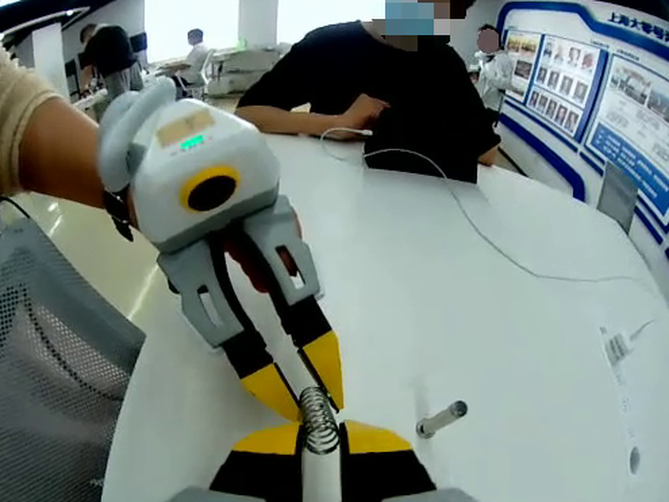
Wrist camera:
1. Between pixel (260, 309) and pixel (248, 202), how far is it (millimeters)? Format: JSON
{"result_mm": 139}
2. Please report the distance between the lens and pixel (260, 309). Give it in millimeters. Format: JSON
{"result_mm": 255}
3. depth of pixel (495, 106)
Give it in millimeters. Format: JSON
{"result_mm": 1817}
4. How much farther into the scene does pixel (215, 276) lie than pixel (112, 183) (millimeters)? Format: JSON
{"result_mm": 46}
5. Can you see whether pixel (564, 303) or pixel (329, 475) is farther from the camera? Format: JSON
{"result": "pixel (564, 303)"}
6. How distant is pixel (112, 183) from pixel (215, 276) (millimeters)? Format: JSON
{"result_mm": 76}
